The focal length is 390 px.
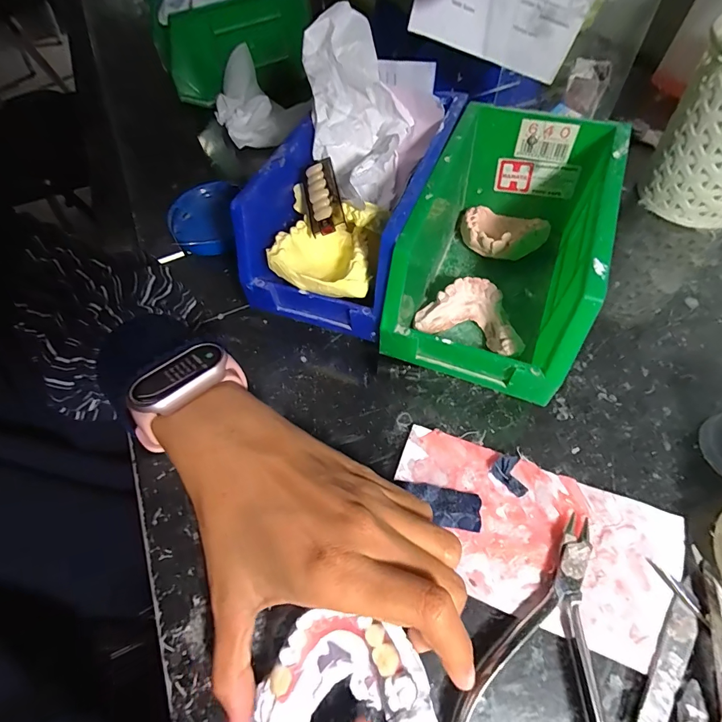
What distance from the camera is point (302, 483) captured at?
0.170 m

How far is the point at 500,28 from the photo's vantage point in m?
0.252

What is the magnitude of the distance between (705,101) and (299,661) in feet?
1.328

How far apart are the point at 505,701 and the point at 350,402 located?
0.165m

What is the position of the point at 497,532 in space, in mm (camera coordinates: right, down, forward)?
(72, 90, 206)

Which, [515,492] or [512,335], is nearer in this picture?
[515,492]

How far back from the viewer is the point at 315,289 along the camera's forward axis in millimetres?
234

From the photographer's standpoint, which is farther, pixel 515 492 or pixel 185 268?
pixel 185 268

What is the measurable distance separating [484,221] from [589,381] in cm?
14.4

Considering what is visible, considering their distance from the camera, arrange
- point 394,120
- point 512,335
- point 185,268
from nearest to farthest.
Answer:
point 512,335, point 394,120, point 185,268

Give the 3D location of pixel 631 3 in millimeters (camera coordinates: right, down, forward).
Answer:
(320, -425, 462)

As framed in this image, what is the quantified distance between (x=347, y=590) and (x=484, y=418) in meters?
0.136

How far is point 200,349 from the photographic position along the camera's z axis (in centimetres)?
20.4

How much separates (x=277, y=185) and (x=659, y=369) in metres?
0.272

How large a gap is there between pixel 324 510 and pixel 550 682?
0.133 metres

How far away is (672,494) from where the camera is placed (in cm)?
21.2

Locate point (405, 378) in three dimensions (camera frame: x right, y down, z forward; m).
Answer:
(0.029, 0.012, 0.256)

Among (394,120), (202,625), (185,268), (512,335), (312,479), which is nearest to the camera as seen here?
(312,479)

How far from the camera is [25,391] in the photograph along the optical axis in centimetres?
25.8

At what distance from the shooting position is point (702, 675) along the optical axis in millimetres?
170

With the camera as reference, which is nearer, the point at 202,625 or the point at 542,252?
the point at 202,625

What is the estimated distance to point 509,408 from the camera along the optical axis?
9.65 inches

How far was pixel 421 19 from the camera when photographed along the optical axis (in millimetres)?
249
